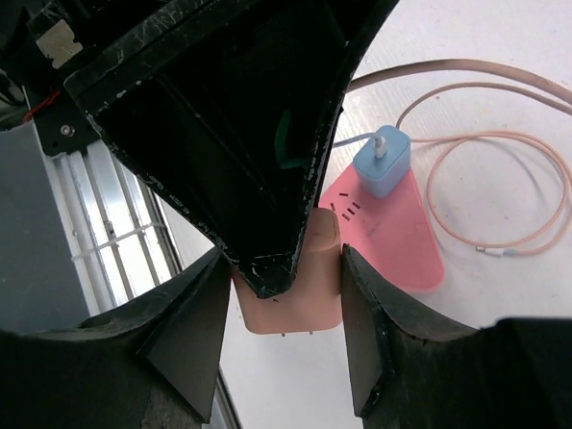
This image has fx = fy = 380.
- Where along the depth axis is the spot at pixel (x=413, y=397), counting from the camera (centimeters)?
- About 5.9 centimeters.
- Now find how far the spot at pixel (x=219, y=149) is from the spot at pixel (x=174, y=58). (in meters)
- About 0.027 meters.
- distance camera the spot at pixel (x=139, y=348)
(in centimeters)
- About 6.5 centimeters.
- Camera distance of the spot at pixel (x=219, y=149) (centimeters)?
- About 10.1 centimeters.
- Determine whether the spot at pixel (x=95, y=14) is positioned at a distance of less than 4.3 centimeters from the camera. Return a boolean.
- False
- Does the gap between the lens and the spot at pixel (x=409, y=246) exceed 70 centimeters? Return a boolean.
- False
